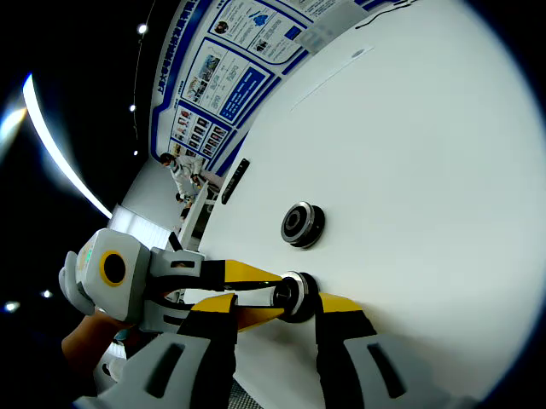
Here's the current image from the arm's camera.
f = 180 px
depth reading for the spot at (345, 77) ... 26 cm
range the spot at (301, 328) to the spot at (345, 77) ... 40 cm
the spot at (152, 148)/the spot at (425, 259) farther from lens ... the spot at (152, 148)
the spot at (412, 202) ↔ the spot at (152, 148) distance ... 478 cm
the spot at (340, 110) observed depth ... 23 cm
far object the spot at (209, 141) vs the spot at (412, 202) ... the spot at (209, 141)
